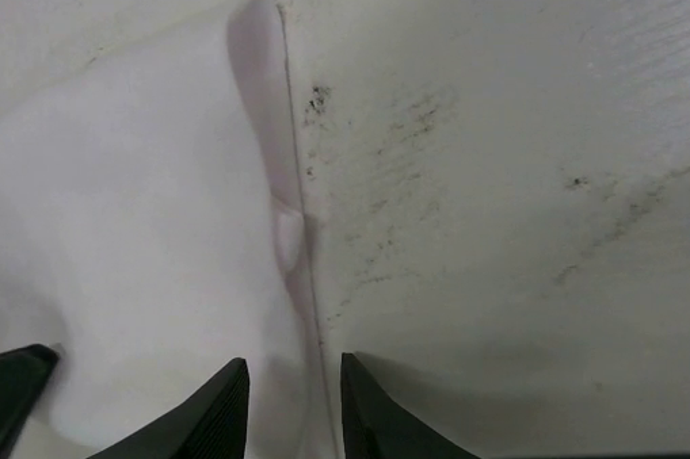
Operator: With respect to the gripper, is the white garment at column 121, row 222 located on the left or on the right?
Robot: For the white garment at column 121, row 222, it's left.
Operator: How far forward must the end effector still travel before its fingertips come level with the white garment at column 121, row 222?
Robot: Roughly 7.3 centimeters ahead of the tips.
